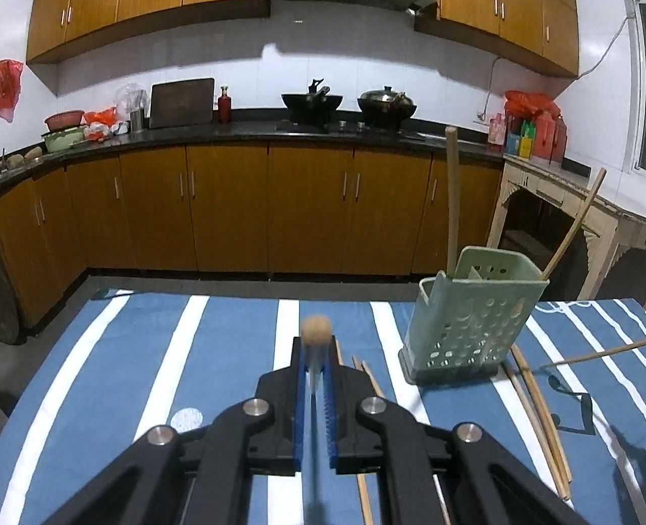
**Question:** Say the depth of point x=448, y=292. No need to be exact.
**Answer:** 253 millimetres

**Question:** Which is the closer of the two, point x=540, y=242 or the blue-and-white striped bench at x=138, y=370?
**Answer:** the blue-and-white striped bench at x=138, y=370

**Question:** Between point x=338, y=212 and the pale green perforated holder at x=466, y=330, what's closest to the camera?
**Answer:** the pale green perforated holder at x=466, y=330

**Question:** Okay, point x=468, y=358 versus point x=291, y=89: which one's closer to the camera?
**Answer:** point x=468, y=358

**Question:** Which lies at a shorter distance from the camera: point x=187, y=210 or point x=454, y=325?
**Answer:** point x=454, y=325

